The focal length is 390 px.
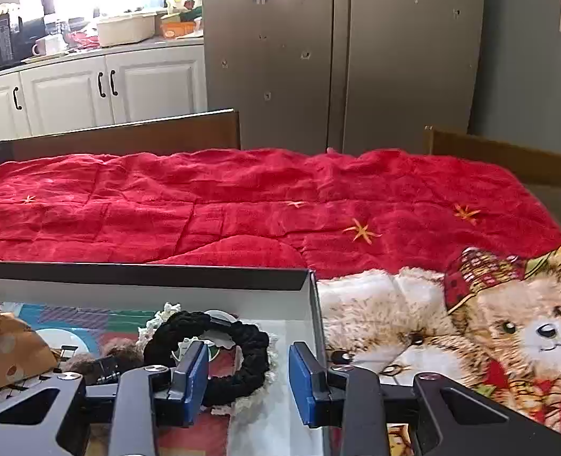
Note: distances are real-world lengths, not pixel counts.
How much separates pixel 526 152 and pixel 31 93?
1.840m

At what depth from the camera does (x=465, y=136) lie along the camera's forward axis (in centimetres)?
54.6

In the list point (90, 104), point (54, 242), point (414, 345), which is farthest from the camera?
point (90, 104)

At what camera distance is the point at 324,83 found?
1.198m

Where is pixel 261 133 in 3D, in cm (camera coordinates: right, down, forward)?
(-6.0, -31.1, 128.4)

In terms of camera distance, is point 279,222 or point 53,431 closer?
point 53,431

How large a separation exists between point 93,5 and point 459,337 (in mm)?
2179

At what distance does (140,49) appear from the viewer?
1.429 metres

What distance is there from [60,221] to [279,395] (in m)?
0.266

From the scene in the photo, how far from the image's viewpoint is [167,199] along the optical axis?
37.3 centimetres

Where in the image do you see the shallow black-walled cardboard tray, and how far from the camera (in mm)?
[115,274], 233 mm

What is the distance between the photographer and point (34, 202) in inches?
14.15

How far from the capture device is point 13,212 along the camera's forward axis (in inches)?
13.55

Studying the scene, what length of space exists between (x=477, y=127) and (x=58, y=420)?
4.986 feet

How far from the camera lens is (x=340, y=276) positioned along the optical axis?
28.3 cm

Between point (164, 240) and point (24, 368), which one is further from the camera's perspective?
point (164, 240)

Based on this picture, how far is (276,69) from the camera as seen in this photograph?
1173 millimetres

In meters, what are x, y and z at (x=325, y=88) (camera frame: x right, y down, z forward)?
(0.148, -0.446, 1.206)
